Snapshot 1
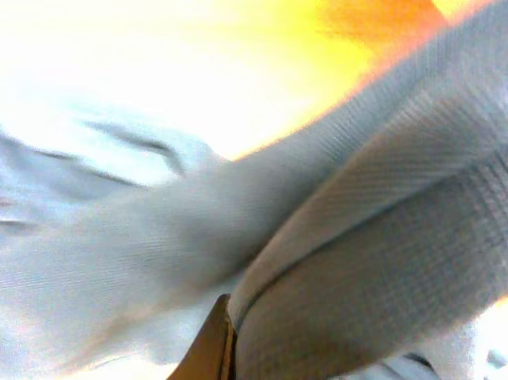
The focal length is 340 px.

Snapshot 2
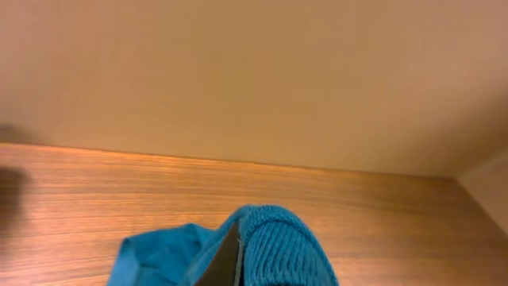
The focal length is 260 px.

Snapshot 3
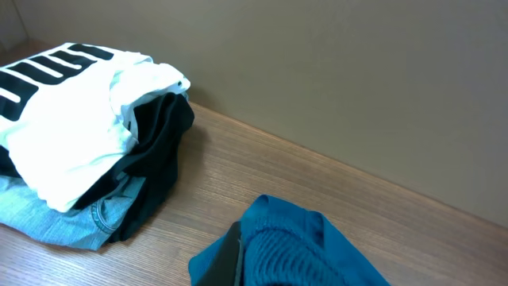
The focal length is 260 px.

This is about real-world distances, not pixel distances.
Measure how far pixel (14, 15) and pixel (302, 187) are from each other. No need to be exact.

About 26 inches

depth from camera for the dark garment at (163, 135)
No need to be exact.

About 13 inches

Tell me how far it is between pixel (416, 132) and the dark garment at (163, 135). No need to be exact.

About 17 inches

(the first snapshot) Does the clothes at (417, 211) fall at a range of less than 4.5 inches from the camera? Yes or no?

Yes

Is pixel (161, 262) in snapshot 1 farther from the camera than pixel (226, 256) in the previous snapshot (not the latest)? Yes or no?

Yes

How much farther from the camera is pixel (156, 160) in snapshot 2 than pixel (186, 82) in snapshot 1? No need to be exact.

7 inches

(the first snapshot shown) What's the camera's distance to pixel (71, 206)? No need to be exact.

About 10 inches

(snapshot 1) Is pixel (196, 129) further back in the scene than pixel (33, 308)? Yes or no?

Yes

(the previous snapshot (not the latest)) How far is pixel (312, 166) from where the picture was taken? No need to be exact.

About 27 inches

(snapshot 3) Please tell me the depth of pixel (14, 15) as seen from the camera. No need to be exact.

About 20 inches

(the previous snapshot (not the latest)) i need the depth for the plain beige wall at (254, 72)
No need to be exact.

About 17 inches

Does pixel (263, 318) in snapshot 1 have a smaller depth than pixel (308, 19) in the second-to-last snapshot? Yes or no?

Yes

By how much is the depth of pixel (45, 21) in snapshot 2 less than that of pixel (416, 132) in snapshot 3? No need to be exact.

5 inches

